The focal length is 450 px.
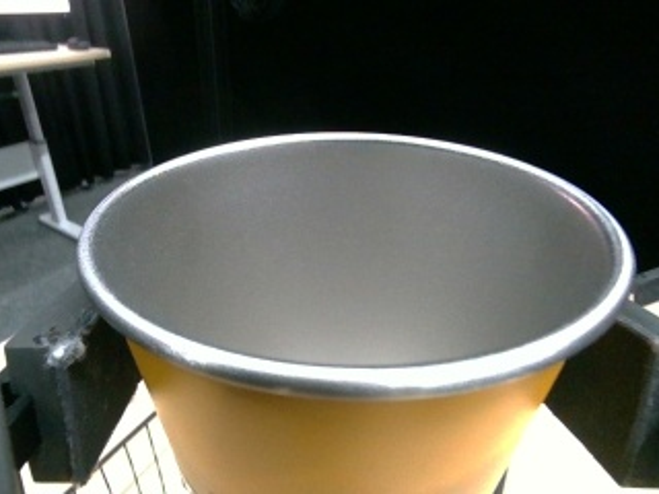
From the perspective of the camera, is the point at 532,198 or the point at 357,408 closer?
the point at 357,408

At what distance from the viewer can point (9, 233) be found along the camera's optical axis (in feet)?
6.030

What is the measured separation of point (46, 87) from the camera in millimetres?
1946

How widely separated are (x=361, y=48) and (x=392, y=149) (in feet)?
4.138

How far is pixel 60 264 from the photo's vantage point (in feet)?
5.376

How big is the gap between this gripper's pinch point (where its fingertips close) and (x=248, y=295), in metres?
0.024

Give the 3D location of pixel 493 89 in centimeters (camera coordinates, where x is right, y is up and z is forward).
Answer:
(39.0, 38.0, 111.3)

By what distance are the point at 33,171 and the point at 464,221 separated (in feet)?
6.929

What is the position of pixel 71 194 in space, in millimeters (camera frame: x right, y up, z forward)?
(-1344, 273, 2204)

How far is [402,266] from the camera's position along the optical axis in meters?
0.096

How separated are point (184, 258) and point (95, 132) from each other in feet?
8.229

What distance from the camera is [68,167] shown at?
2167mm

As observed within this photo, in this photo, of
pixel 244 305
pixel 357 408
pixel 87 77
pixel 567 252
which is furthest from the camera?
pixel 87 77

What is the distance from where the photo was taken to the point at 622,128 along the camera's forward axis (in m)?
1.020

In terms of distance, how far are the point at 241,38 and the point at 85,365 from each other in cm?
151.9

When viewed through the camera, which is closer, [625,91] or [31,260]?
[625,91]

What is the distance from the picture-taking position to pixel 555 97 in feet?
3.473

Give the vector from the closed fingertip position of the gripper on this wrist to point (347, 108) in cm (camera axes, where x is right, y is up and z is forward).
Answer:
(4.9, 41.4, 120.3)

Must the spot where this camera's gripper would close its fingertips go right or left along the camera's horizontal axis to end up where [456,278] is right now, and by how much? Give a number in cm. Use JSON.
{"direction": "right", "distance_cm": 2.5}

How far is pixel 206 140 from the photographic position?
158.0 cm

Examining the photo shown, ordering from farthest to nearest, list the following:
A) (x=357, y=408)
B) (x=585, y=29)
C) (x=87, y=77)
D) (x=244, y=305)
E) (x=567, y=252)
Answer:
1. (x=87, y=77)
2. (x=585, y=29)
3. (x=244, y=305)
4. (x=567, y=252)
5. (x=357, y=408)

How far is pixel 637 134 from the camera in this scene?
39.87 inches

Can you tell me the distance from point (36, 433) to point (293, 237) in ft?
0.189

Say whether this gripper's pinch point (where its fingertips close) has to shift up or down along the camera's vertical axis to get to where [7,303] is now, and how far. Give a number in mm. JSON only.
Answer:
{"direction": "down", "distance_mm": 186}

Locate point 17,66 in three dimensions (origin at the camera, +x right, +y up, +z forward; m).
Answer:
(-0.928, 0.537, 1.241)

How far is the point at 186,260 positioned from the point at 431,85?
121.0 cm

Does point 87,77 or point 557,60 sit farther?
point 87,77
